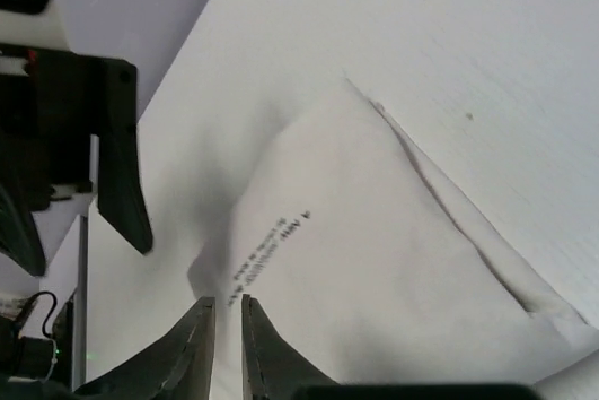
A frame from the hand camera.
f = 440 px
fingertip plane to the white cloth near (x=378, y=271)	5.3 cm
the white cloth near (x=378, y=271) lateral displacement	right by 7.1 cm
